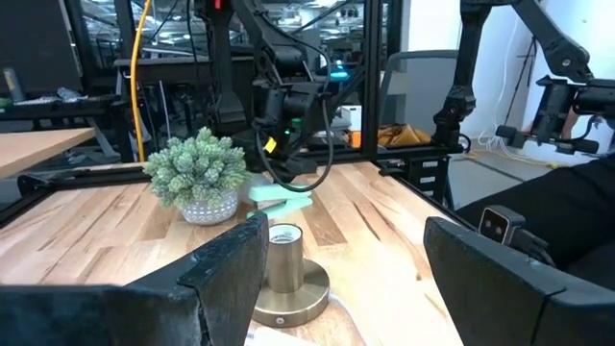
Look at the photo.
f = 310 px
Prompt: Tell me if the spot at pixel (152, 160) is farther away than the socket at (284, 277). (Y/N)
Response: Y

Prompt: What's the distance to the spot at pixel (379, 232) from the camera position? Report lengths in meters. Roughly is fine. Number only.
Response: 0.45

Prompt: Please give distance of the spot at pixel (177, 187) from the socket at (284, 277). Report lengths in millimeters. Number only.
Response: 207

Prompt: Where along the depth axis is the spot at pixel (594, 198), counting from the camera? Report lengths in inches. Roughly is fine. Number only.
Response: 18

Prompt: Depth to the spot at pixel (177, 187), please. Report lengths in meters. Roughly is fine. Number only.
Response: 0.41

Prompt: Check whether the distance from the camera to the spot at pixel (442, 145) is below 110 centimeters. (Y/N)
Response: Y

